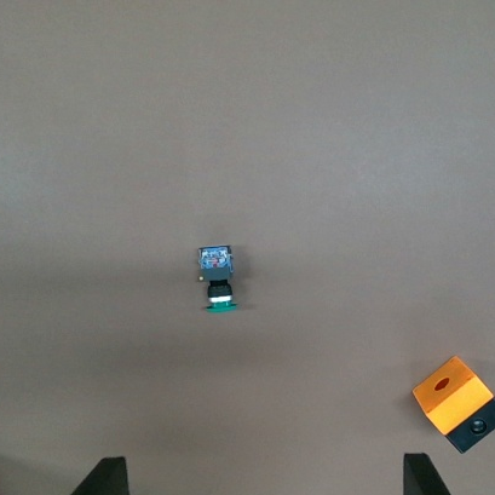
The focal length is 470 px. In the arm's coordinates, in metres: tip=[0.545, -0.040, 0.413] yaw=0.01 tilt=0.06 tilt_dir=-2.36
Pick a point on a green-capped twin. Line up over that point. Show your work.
Green-capped twin: pixel (218, 278)
Spot straight below the gripper: (300, 286)
Offset right in the picture ≈ -0.096 m
Offset up in the picture ≈ 0.013 m
Picture right, in the arm's axes = (cos(yaw), sin(yaw)) = (cos(0.01), sin(0.01)) = (1.000, 0.010)
Picture up, in the arm's axes = (-sin(yaw), cos(yaw)) = (-0.010, 1.000)
Move = offset right × picture right + offset up × picture up = -0.096 × (1.000, 0.010) + 0.013 × (-0.010, 1.000) = (-0.096, 0.012) m
Goal = tip + move = (0.545, -0.040) + (-0.096, 0.012) = (0.449, -0.028) m
Length of the move = √((-0.096)² + 0.012²) = 0.097 m
Lined up already (within 0.02 m)? 0.097 ≥ 0.02, so no
